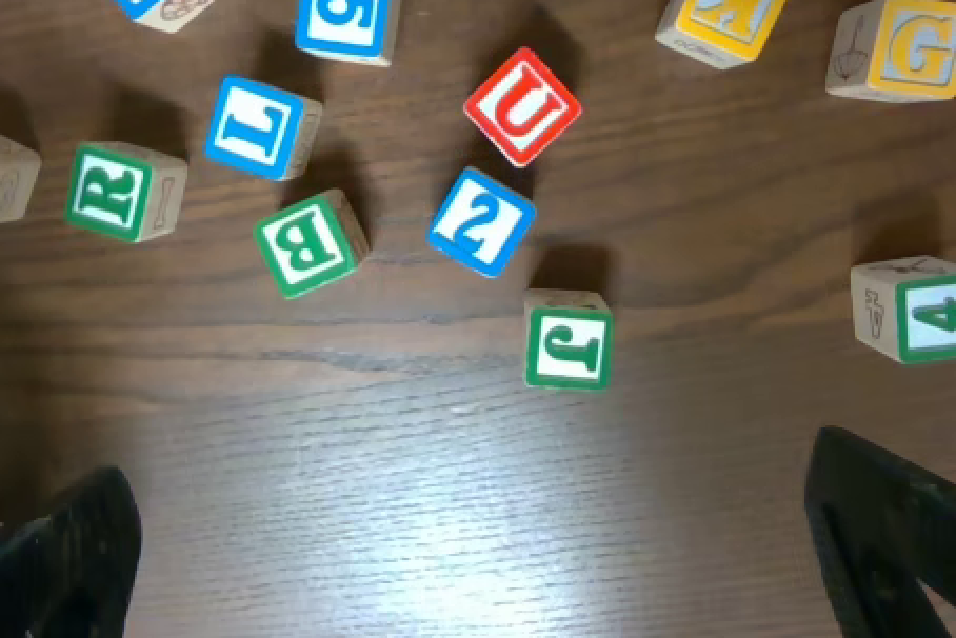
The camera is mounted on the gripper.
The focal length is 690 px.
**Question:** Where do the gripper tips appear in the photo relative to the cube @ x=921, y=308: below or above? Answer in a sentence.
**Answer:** The gripper tips appear below the cube @ x=921, y=308 in the photo.

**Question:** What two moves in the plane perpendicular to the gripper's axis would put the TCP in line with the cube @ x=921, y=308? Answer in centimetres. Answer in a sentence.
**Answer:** The sideways and vertical offset from the gripper's axis to the cube @ x=921, y=308 is 16.5 centimetres to the right and 4.4 centimetres down.

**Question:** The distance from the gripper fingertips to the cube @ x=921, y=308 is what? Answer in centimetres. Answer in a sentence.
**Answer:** It's 21.9 centimetres.

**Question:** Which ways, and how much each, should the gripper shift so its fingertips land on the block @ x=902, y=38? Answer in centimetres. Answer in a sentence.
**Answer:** Head 14.9 centimetres to the right, 4.4 centimetres up and 16.2 centimetres forward.

